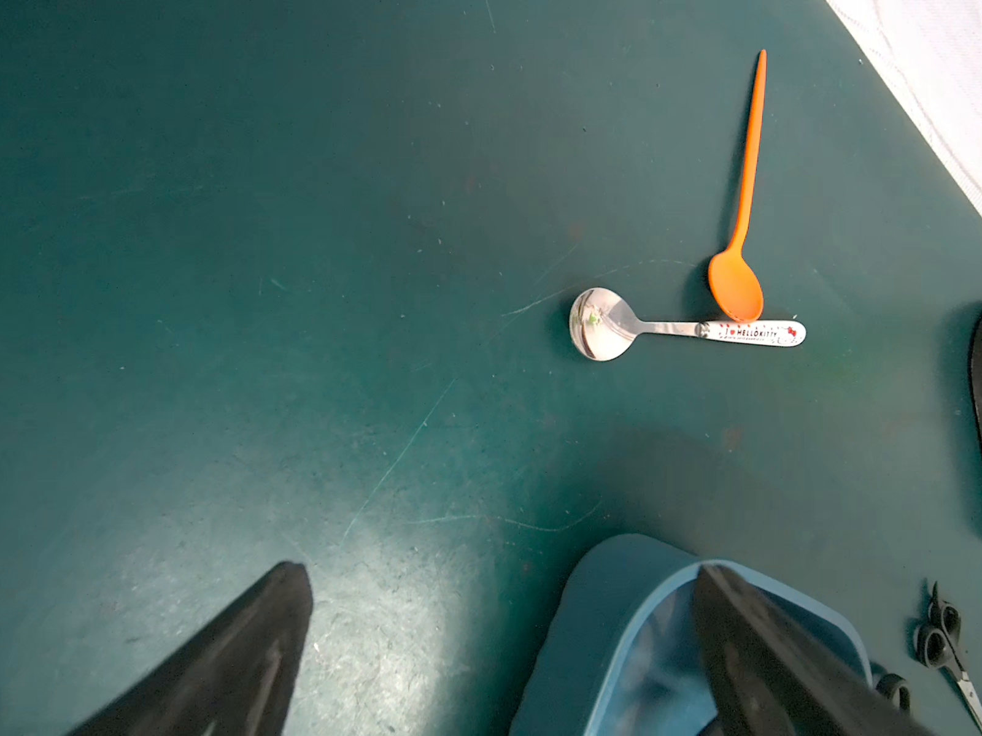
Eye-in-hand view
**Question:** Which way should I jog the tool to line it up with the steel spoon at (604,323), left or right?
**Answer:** right

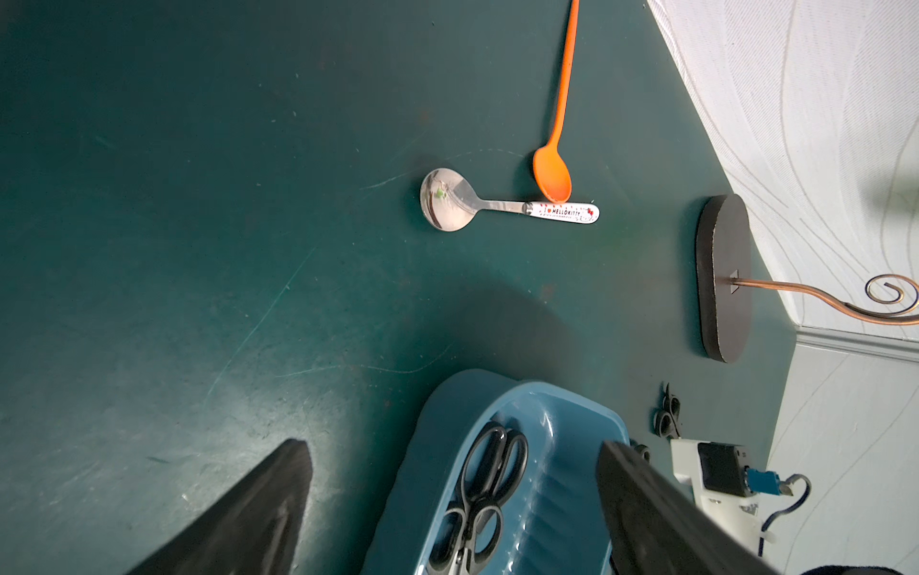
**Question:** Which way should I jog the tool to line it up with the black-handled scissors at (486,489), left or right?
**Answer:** right

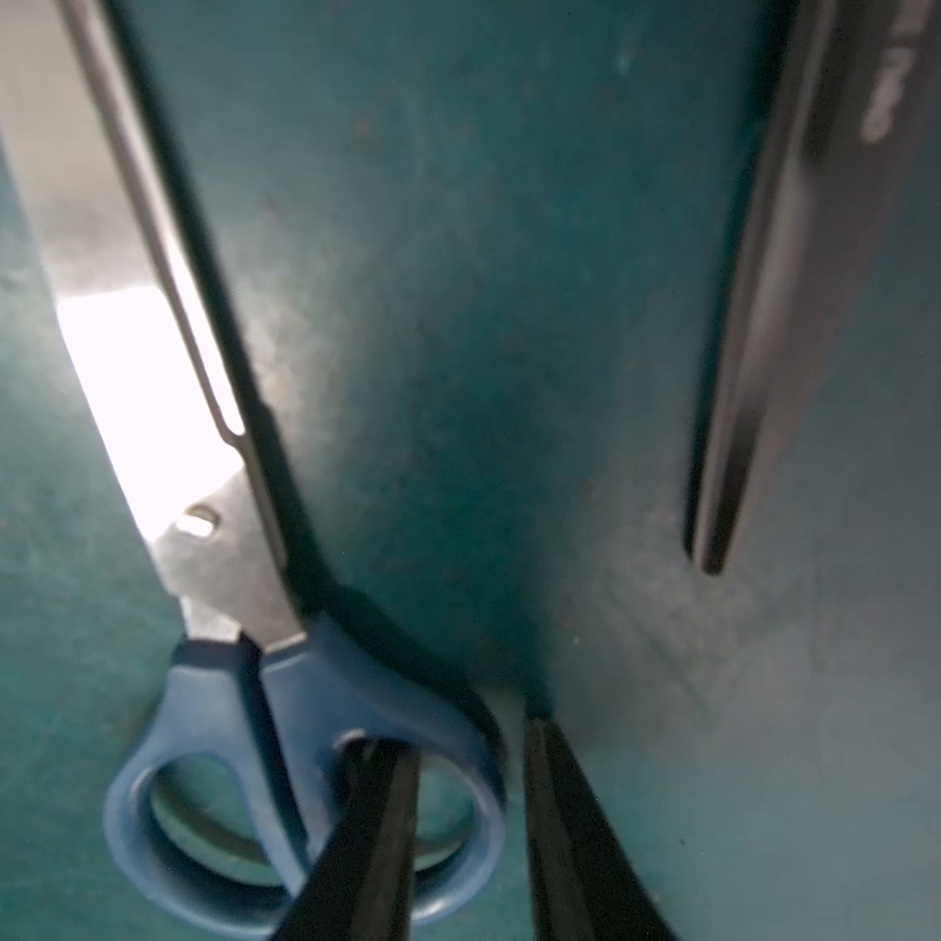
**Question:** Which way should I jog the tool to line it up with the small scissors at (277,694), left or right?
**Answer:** left

